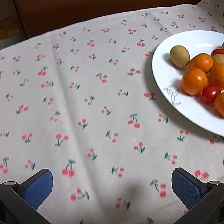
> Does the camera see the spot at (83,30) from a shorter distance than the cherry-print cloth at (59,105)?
No.
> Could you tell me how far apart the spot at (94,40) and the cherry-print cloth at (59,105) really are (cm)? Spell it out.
Fourteen centimetres.
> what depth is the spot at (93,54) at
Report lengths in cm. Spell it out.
Thirty-one centimetres.
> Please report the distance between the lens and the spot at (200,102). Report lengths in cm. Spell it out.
Twenty-four centimetres.
